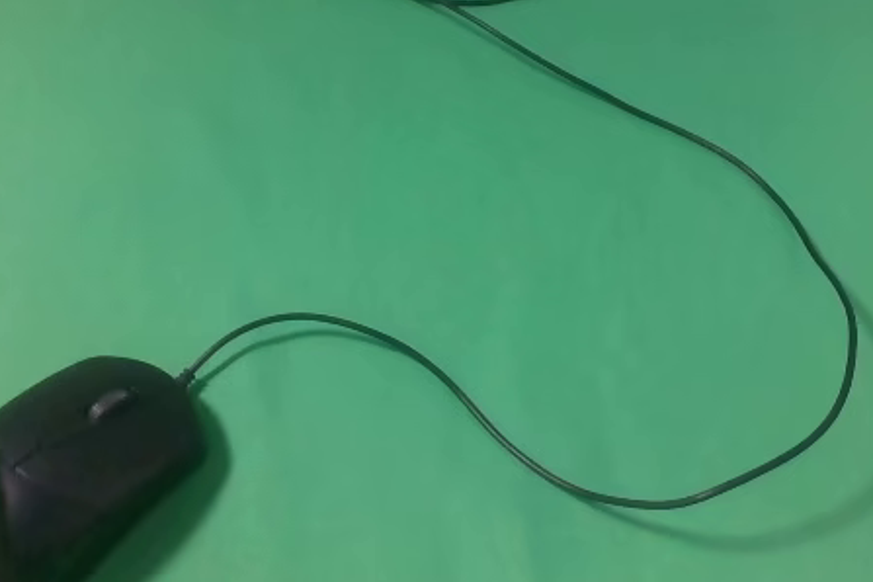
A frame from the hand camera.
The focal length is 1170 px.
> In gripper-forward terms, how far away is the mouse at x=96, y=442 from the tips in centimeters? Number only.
22.4
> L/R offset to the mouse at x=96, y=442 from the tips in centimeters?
left by 10.7
